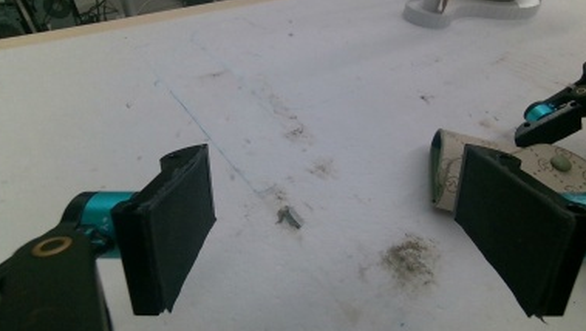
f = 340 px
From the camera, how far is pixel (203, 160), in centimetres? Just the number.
9.6
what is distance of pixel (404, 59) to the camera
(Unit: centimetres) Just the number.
32.9
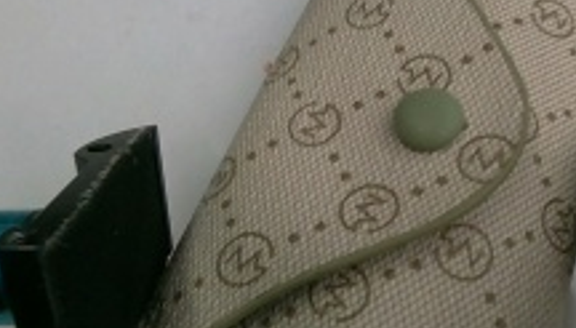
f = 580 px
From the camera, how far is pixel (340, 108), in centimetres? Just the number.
8.8
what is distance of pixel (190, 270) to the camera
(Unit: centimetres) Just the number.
7.9
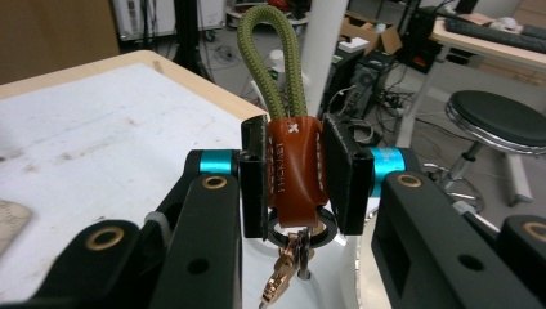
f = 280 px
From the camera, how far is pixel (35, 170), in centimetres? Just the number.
33.4
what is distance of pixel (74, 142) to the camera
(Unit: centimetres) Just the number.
37.8
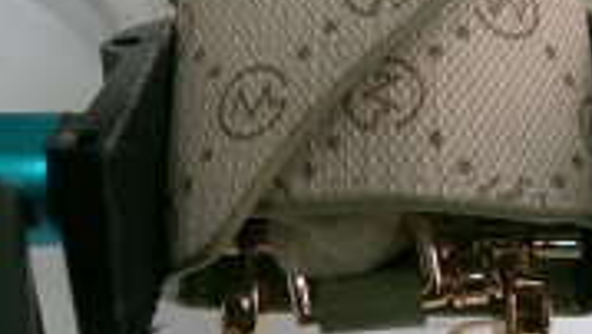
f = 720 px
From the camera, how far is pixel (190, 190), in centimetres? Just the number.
9.2
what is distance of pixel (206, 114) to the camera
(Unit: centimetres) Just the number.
9.2
